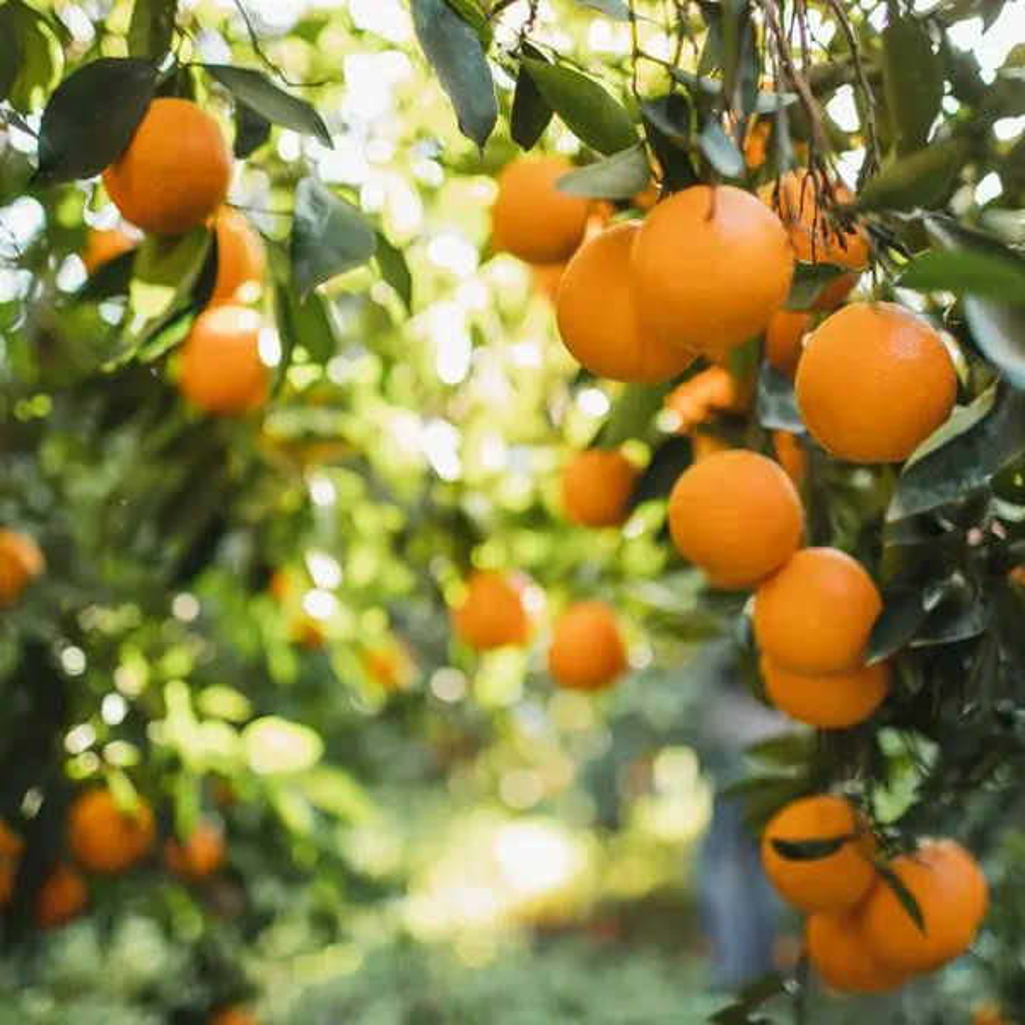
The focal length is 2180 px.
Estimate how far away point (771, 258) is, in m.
1.02
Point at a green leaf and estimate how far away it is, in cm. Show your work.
Pixel: (272, 101)
Edge pixels: (204, 65), (333, 144)
Span in the image = sqrt((333 - 204)^2 + (144 - 65)^2) = 151 px
True span: about 7.8 cm
Depth = focal length * true span / span in the image = 2180 * 7.8 / 151 = 112.6 cm
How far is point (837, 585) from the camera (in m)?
1.24
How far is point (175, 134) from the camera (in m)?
1.15
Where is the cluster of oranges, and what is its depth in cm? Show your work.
Pixel: (183, 204)
Edge pixels: (152, 105), (241, 412)
Span in the image = sqrt((241 - 152)^2 + (412 - 105)^2) = 320 px
True span: about 17.5 cm
Depth = focal length * true span / span in the image = 2180 * 17.5 / 320 = 119.2 cm
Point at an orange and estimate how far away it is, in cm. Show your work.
Pixel: (711, 269)
Edge pixels: (670, 342), (750, 195)
Span in the image = sqrt((750 - 670)^2 + (342 - 195)^2) = 167 px
True span: about 7.8 cm
Depth = focal length * true span / span in the image = 2180 * 7.8 / 167 = 101.8 cm
